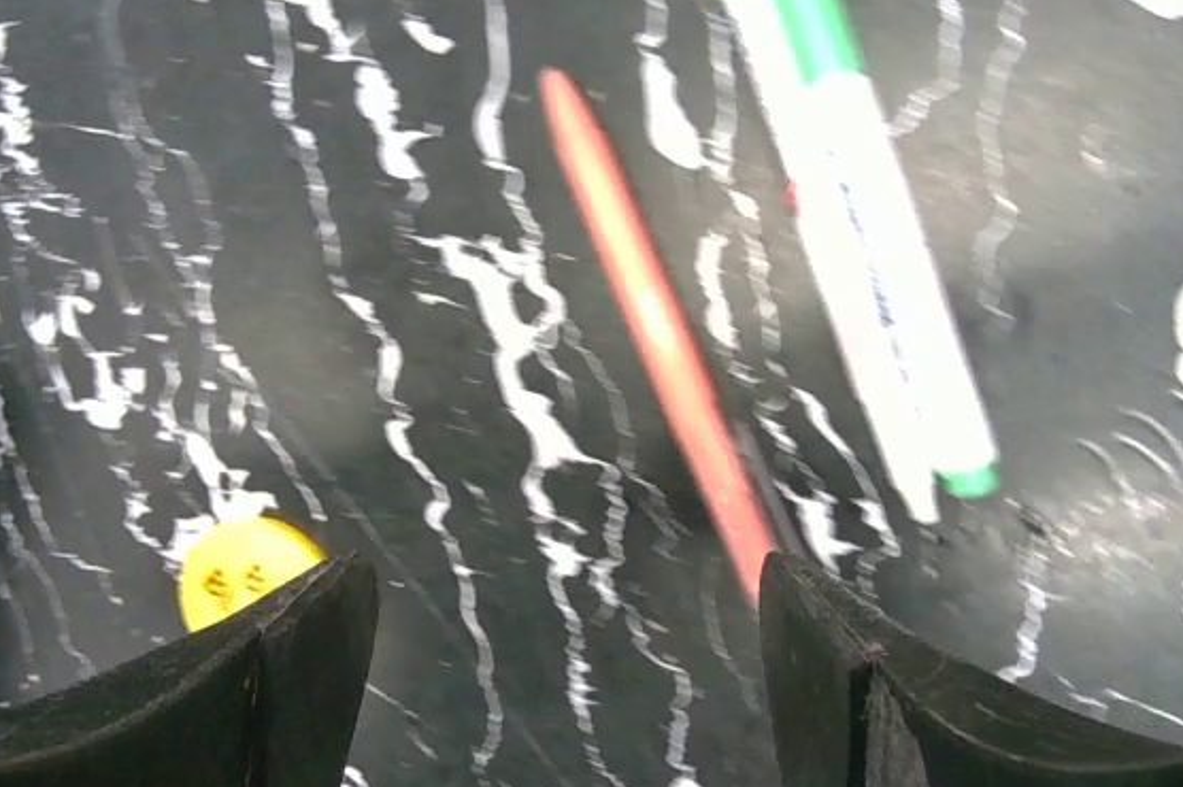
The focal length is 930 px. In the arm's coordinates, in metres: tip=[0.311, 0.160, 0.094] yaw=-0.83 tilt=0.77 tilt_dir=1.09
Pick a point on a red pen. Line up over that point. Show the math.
Red pen: pixel (654, 339)
Going straight down, the gripper lands at: (677, 484)
Gap right in the image ≈ -0.004 m
Gap up in the image ≈ 0.036 m
Image right, in the arm's axes = (cos(yaw), sin(yaw)) = (cos(-0.83), sin(-0.83)) = (0.675, -0.738)
Image up, in the arm's axes = (-sin(yaw), cos(yaw)) = (0.738, 0.675)
Move = gap right × image right + gap up × image up = -0.004 × (0.675, -0.738) + 0.036 × (0.738, 0.675) = (0.024, 0.027) m
Goal = tip + move = (0.311, 0.160) + (0.024, 0.027) = (0.335, 0.187) m
Distance to move = √(0.024² + 0.027²) = 0.036 m
Lined up before the move (within 0.02 m)? 0.036 ≥ 0.02, so no
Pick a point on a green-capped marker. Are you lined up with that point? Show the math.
Green-capped marker: pixel (856, 269)
Going straight down, the gripper lands at: (677, 484)
Gap right in the image ≈ 0.041 m
Gap up in the image ≈ 0.051 m
Image right, in the arm's axes = (cos(yaw), sin(yaw)) = (cos(-0.83), sin(-0.83)) = (0.675, -0.738)
Image up, in the arm's axes = (-sin(yaw), cos(yaw)) = (0.738, 0.675)
Move = gap right × image right + gap up × image up = 0.041 × (0.675, -0.738) + 0.051 × (0.738, 0.675) = (0.065, 0.004) m
Goal = tip + move = (0.311, 0.160) + (0.065, 0.004) = (0.376, 0.164) m
Distance to move = √(0.065² + 0.004²) = 0.065 m
Lined up (within 0.02 m)? 0.065 ≥ 0.02, so no
